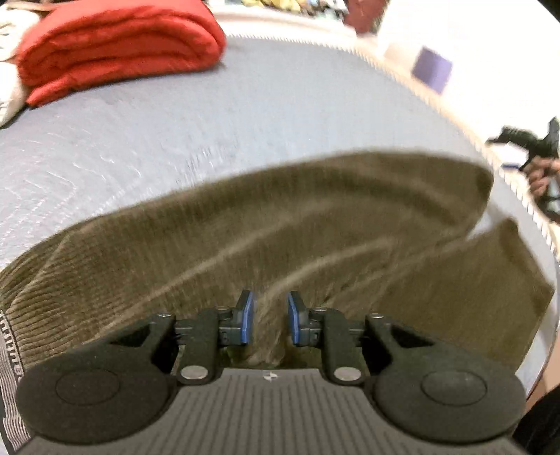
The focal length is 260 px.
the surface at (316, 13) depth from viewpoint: 44 in
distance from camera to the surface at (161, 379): 2 in
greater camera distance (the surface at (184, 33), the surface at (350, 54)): The surface at (350, 54)
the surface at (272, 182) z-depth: 13 in
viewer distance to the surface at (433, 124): 31 in
